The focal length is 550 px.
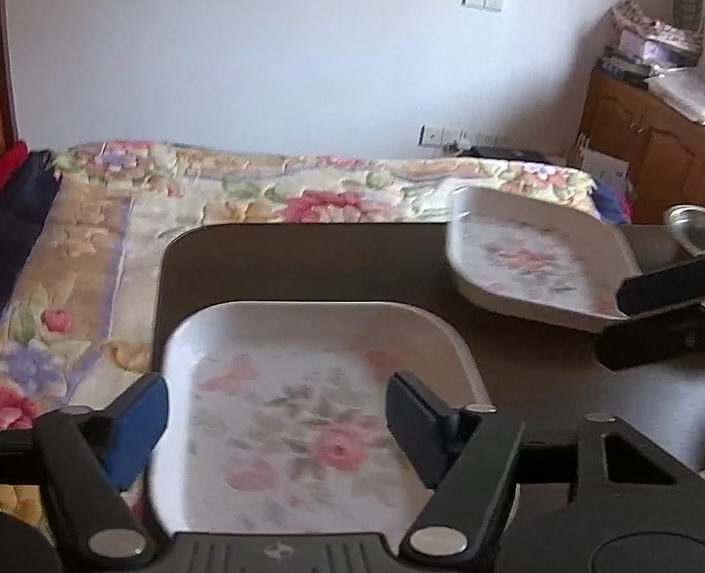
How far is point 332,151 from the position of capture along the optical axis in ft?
6.733

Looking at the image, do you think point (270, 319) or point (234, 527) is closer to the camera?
point (234, 527)

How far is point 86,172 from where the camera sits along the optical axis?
3.353 ft

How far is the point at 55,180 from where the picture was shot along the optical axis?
94.9cm

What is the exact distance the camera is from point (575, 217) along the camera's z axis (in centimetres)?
42.0

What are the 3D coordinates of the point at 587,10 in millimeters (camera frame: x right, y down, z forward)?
(984, -1079, 1853)

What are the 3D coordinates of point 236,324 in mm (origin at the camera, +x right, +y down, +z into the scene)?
(-59, 20, 277)

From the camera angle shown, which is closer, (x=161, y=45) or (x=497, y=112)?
(x=161, y=45)

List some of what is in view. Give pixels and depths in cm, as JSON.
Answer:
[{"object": "steel bowl", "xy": [700, 223], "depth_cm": 41.1}, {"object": "dark table", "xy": [532, 373], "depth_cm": 29.9}, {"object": "floral cover", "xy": [277, 190], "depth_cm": 116.5}]

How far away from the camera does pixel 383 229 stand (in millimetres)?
396

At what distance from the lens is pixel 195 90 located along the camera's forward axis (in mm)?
1807

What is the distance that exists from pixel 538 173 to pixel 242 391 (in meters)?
1.319

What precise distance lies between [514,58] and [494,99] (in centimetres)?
18.5

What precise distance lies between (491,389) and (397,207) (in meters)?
0.940

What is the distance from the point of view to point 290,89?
187.6 cm

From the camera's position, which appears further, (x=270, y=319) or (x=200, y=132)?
(x=200, y=132)

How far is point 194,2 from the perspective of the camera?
1.619m

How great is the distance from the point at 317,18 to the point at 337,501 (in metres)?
1.827
